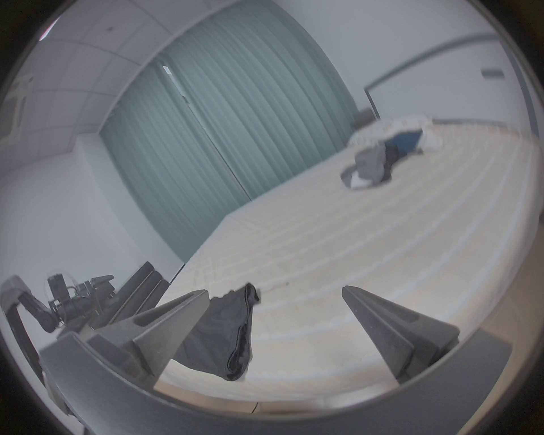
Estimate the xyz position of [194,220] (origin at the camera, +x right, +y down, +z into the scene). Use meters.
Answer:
(-1.079, 0.038, 1.914)

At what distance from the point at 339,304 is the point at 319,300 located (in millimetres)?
41

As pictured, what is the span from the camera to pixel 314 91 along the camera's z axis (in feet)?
4.172

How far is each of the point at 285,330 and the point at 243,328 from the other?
102 millimetres

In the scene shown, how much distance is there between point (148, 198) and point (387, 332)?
260.3 centimetres

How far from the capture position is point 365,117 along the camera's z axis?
3.970ft

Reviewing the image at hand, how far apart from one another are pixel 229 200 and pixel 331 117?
1.547 metres

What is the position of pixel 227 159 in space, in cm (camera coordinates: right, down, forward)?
(-51.0, -66.9, 159.8)

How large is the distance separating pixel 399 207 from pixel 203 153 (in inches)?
72.52

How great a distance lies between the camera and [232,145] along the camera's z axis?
1.532 metres

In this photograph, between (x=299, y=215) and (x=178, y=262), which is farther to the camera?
(x=178, y=262)

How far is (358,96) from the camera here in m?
1.173

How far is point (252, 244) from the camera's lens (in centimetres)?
64.1

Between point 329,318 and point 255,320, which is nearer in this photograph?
point 329,318

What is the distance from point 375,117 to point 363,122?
0.525 ft

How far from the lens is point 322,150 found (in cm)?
155.0

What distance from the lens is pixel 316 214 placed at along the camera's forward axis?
55.4 centimetres

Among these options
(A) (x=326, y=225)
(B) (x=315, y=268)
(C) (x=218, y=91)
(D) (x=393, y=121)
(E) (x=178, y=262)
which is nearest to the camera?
(B) (x=315, y=268)

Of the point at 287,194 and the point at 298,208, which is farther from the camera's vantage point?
the point at 287,194

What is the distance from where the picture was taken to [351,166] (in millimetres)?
593

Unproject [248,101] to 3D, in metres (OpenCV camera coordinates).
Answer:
(-0.248, -1.260, 1.332)

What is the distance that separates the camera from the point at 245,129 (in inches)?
57.64

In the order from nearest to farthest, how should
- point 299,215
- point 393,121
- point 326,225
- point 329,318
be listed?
1. point 329,318
2. point 326,225
3. point 299,215
4. point 393,121
